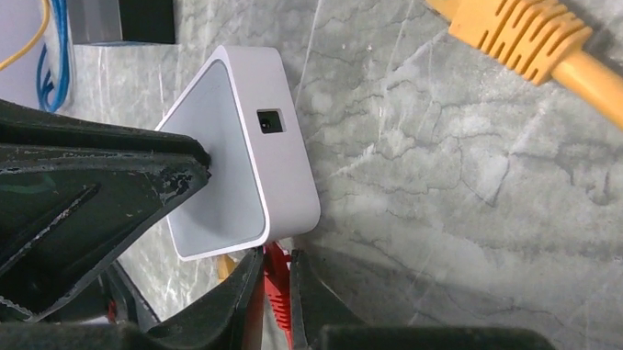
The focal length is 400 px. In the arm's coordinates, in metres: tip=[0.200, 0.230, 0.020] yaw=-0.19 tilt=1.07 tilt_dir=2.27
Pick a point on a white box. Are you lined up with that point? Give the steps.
White box: pixel (255, 206)
Spot straight below the gripper: (303, 251)
Gap right in the image ≈ 0.004 m
Gap up in the image ≈ 0.023 m
Image right, in the arm's axes = (cos(yaw), sin(yaw)) = (cos(-0.19), sin(-0.19)) = (0.982, -0.189)
Image up, in the arm's axes = (-sin(yaw), cos(yaw)) = (0.189, 0.982)
Move = gap right × image right + gap up × image up = 0.004 × (0.982, -0.189) + 0.023 × (0.189, 0.982) = (0.008, 0.022) m
New position = tip + move = (0.200, 0.230) + (0.008, 0.022) = (0.208, 0.252) m
Distance to move = √(0.008² + 0.022²) = 0.023 m
Lined up (within 0.02 m)? 0.023 ≥ 0.02, so no
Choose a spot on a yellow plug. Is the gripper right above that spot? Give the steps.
Yellow plug: pixel (515, 24)
Spot straight below the gripper: (303, 251)
Gap right in the image ≈ 0.074 m
Gap up in the image ≈ 0.072 m
Image right, in the arm's axes = (cos(yaw), sin(yaw)) = (cos(-0.19), sin(-0.19)) = (0.982, -0.189)
Image up, in the arm's axes = (-sin(yaw), cos(yaw)) = (0.189, 0.982)
Move = gap right × image right + gap up × image up = 0.074 × (0.982, -0.189) + 0.072 × (0.189, 0.982) = (0.086, 0.057) m
New position = tip + move = (0.200, 0.230) + (0.086, 0.057) = (0.286, 0.287) m
Distance to move = √(0.086² + 0.057²) = 0.103 m
Lined up (within 0.02 m)? 0.103 ≥ 0.02, so no
